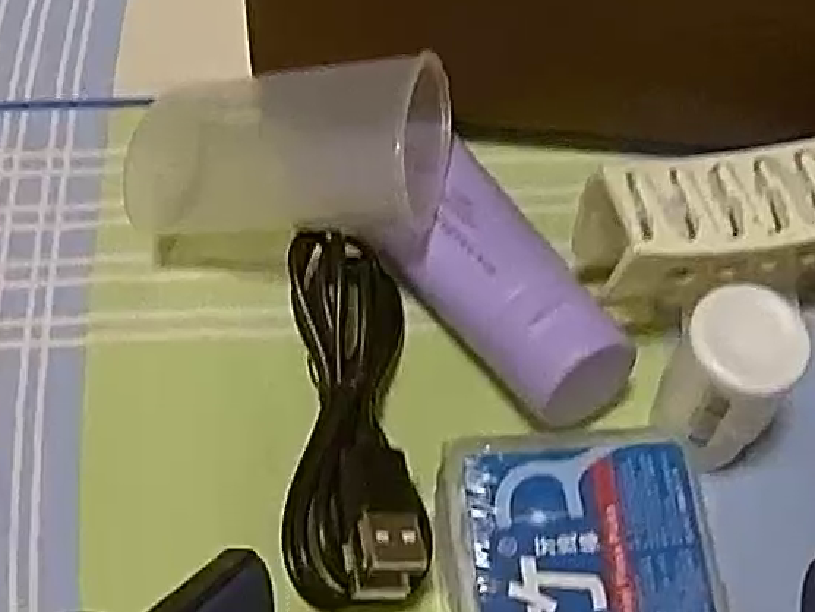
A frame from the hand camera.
In top-left-origin pixel coordinates, would checking whether the y of the purple tube is below the y of the blue pack numerically return true? -> yes
If the image is covered over from the bottom upward, is the blue pack hidden before the purple tube? -> yes
